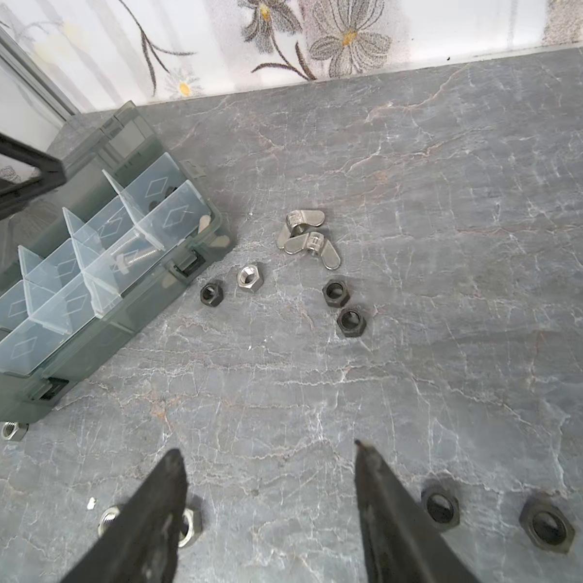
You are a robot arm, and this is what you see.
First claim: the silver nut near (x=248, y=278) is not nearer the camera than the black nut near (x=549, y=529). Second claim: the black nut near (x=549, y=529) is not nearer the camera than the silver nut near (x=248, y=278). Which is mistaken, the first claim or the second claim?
The second claim
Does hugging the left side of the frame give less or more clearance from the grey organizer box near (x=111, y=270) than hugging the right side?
Less
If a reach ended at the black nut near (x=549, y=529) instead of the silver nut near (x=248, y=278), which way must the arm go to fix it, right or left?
Left
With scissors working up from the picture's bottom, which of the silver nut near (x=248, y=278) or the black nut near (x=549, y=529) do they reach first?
The black nut
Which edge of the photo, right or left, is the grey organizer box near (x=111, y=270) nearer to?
Left
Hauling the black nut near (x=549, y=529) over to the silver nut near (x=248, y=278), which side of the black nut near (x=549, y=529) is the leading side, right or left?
Left
